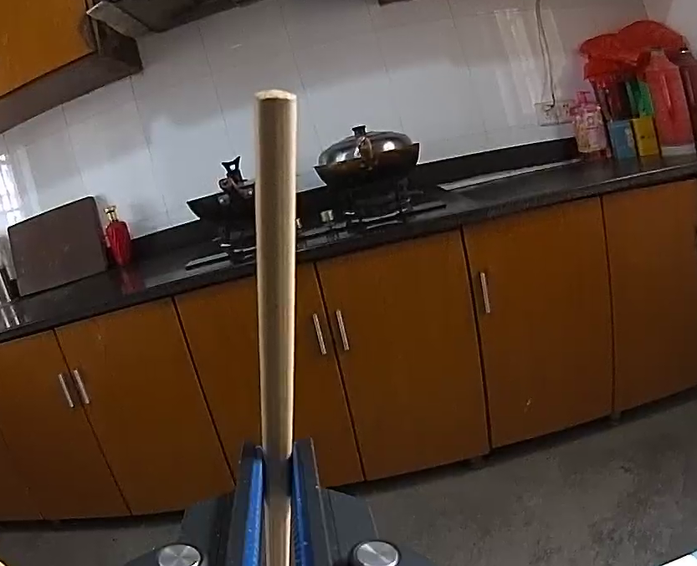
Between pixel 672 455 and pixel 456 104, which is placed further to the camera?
pixel 456 104

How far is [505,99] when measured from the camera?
1.76 metres

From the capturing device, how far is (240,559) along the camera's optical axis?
76 millimetres

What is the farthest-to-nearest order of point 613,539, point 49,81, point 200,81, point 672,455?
point 200,81 > point 49,81 > point 672,455 > point 613,539

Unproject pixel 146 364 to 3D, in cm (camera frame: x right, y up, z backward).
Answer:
(-54.9, -21.9, -132.6)

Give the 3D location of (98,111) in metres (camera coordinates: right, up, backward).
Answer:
(-0.918, 0.670, -1.713)

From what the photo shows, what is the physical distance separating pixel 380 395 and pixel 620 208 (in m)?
0.85

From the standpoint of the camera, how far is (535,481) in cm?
133.4

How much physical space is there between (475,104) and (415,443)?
1.18 m

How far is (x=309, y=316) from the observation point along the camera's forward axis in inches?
51.89

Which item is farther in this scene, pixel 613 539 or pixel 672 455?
pixel 672 455

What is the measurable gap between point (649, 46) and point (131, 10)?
1732 millimetres

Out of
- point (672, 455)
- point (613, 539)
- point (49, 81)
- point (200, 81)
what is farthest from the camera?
point (200, 81)

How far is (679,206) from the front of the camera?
1.28 metres

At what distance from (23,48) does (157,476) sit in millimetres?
1442

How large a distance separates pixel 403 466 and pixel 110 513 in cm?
97.1

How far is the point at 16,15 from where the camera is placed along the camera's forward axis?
1262mm

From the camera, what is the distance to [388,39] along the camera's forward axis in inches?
67.13

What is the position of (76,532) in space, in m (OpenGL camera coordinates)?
(-0.932, -0.866, -1.467)

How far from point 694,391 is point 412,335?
3.587 ft

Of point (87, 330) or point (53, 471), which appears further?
point (53, 471)

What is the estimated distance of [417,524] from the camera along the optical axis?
128.9 centimetres

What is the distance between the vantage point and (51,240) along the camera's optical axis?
173.9cm
